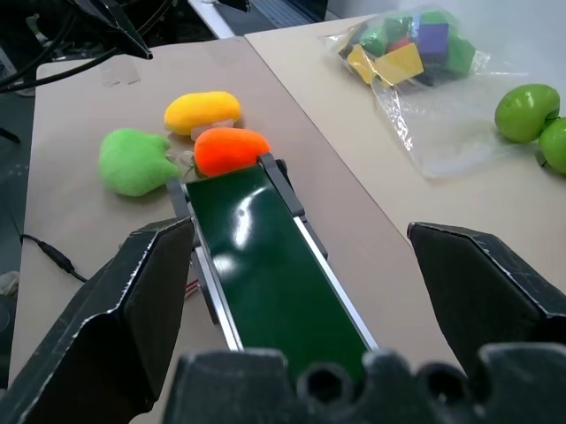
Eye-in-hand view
- Report the depth value at the spot at pixel [458, 327]. Use m. Leave out the unit.
= 0.079
- camera to the spot at pixel [317, 307] distance pls
Use m. Leave out the unit.
= 0.253
- So how far away from us is the spot at pixel [200, 109] in this picture (m)? Leave out the unit.
= 0.465
- The spot at pixel [439, 229] and the spot at pixel [409, 173]: which one is nearer to the camera?
= spot at pixel [439, 229]
- How far off is the spot at pixel [34, 356] from whoever took this picture (m)? Leave out the unit.
= 0.054
